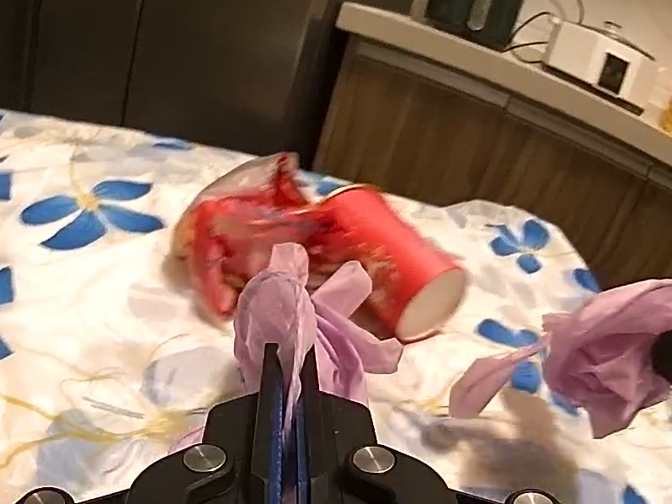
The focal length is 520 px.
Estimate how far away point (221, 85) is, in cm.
91.2
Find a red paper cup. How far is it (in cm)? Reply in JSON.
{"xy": [420, 284], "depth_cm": 26.6}
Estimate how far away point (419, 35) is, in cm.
84.6
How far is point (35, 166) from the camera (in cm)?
35.9
